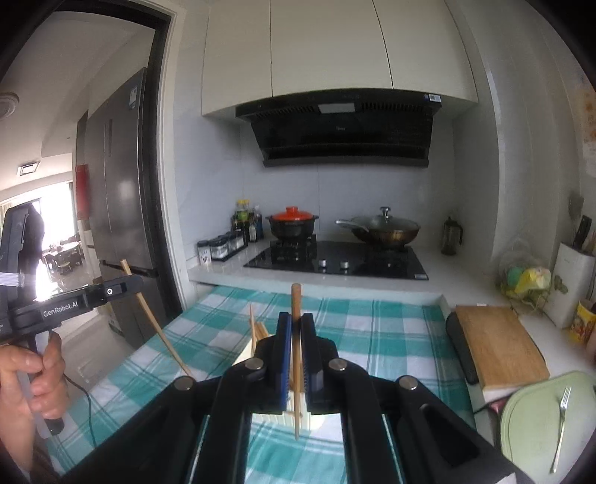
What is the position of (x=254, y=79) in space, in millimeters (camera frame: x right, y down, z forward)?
(-176, -787, 774)

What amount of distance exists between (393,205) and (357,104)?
22.78 inches

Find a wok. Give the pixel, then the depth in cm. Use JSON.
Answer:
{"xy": [384, 227], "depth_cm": 84.0}

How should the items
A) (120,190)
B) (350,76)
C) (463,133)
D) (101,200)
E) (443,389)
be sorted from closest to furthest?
(443,389) → (350,76) → (463,133) → (120,190) → (101,200)

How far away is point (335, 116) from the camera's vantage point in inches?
35.41

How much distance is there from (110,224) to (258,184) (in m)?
0.961

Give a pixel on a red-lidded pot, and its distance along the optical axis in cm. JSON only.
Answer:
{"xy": [294, 223], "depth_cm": 99.8}

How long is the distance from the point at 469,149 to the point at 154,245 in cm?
151.3

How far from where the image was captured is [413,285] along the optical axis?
0.724m

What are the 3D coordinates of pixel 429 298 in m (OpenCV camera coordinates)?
(0.453, 0.135, 0.665)

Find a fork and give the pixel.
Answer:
(563,414)

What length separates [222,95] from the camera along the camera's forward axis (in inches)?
33.05

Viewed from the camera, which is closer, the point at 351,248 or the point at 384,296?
the point at 384,296

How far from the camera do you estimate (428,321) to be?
60.3 centimetres

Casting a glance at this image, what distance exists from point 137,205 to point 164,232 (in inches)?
9.58

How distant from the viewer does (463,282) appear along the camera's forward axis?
2.263ft

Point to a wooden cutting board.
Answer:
(499, 346)

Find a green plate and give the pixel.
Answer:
(529, 428)

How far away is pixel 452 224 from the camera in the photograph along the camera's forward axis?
3.090 feet

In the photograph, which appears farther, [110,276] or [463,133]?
[110,276]

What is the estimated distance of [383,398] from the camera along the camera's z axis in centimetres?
6.4

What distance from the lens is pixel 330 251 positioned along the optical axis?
1.099 m

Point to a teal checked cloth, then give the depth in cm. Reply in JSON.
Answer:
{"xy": [373, 335], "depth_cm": 58.2}
